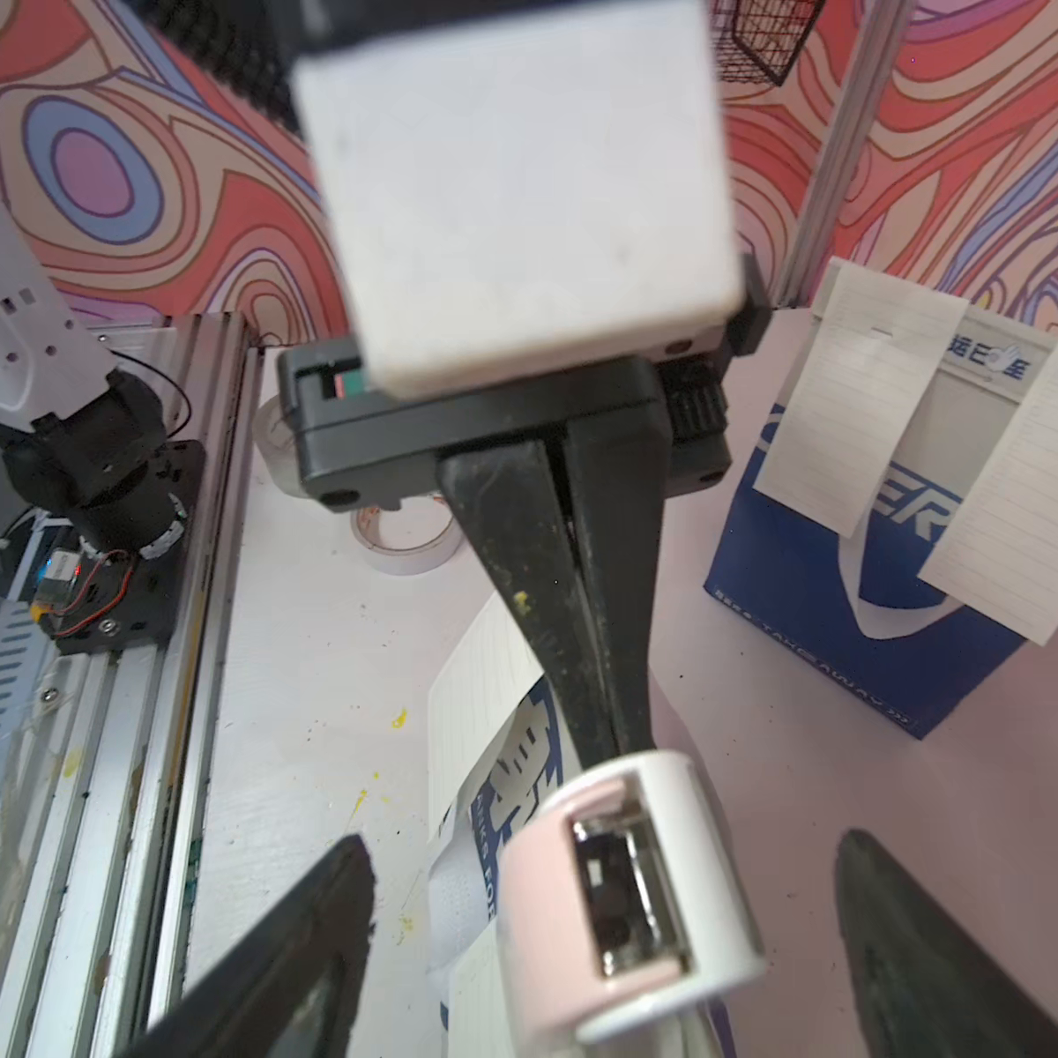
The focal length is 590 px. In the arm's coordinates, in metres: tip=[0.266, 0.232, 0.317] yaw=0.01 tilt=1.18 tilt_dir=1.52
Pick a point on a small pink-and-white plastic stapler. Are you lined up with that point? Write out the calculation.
Small pink-and-white plastic stapler: at (627, 897)
Spot straight below the gripper: (614, 865)
Offset right in the picture ≈ 0.000 m
Offset up in the picture ≈ -0.005 m
Picture right, in the arm's axes = (cos(yaw), sin(yaw)) = (cos(0.01), sin(0.01)) = (1.000, 0.010)
Picture up, in the arm's axes = (-sin(yaw), cos(yaw)) = (-0.010, 1.000)
Move = offset right × picture right + offset up × picture up = 0.000 × (1.000, 0.010) + (-0.005) × (-0.010, 1.000) = (0.000, -0.005) m
Target = tip + move = (0.266, 0.232) + (0.000, -0.005) = (0.266, 0.227) m
Distance to move = √(0.000² + (-0.005)²) = 0.005 m
Lined up (within 0.02 m)? 0.005 < 0.02, so yes
